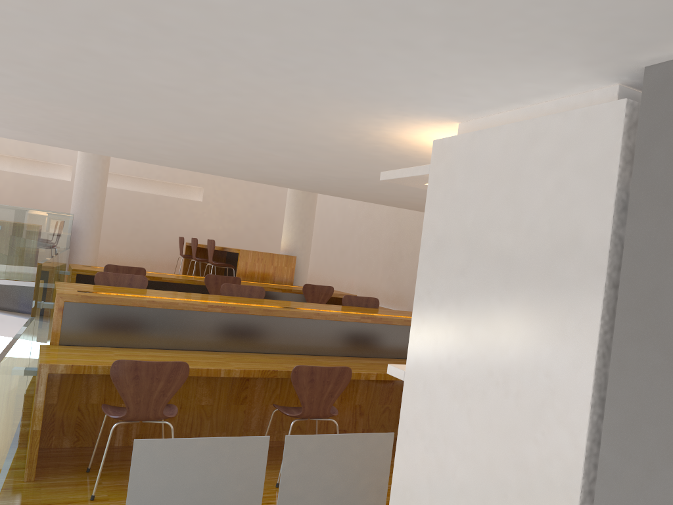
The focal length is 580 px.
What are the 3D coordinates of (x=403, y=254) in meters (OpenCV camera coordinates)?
(0.98, 0.03, 8.56)

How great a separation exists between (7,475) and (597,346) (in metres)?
3.28

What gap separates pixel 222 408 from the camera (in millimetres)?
3909

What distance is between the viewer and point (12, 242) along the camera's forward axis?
6.07 meters

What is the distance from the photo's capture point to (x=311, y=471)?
6.98ft

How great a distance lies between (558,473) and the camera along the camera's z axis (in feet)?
2.09

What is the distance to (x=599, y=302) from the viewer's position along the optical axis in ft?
2.02

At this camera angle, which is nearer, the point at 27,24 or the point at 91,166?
the point at 27,24

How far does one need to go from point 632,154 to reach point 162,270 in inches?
407

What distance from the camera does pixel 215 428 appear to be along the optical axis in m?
3.89

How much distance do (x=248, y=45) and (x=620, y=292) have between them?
489 mm

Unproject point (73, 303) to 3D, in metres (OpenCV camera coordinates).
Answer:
(-1.59, 0.31, 3.52)

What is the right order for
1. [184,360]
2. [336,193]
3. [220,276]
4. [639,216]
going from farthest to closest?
1. [220,276]
2. [184,360]
3. [336,193]
4. [639,216]

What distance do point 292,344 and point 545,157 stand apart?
141 inches

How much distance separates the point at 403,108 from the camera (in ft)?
2.84

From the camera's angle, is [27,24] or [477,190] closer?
[27,24]

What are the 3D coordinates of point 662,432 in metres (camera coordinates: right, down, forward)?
(0.30, 0.17, 0.54)

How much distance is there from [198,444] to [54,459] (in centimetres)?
185

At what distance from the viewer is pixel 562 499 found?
63cm

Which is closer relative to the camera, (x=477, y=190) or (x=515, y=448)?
(x=515, y=448)

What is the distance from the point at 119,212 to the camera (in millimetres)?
10019

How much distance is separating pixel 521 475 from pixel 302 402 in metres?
2.78

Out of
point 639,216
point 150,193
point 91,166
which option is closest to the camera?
point 639,216
